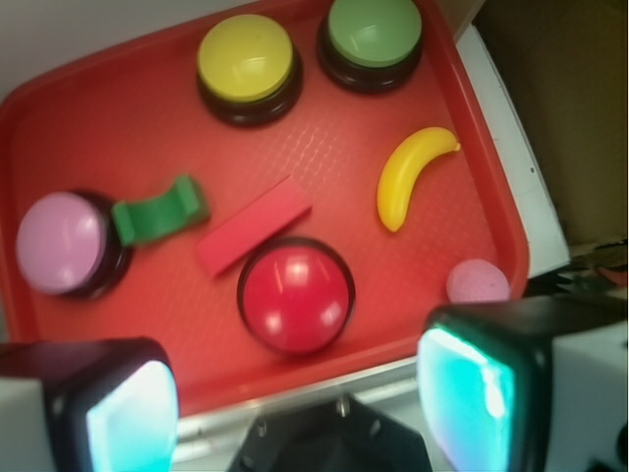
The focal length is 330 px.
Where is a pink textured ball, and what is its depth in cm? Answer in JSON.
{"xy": [478, 281], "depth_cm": 22.5}
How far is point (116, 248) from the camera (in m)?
0.246
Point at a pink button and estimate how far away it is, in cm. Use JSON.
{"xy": [65, 244], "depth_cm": 23.4}
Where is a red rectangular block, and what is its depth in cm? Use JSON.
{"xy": [254, 227], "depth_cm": 24.8}
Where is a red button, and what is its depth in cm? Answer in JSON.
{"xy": [295, 294], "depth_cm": 22.5}
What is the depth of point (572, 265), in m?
0.254
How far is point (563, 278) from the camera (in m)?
0.254
